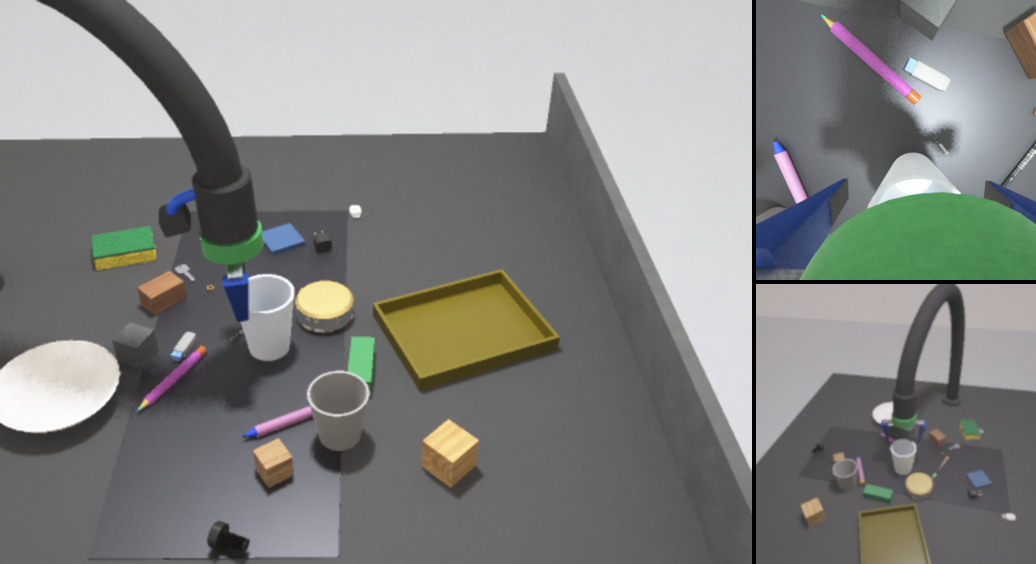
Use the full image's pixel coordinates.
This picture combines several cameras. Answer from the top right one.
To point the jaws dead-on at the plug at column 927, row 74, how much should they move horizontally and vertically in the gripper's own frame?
0.016 m right and 0.091 m up.

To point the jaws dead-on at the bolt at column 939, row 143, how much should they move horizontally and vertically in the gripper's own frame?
0.034 m right and 0.014 m up.

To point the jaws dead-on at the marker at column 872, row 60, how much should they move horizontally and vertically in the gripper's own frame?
0.042 m left and 0.106 m up.

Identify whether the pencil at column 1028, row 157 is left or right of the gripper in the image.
Right.

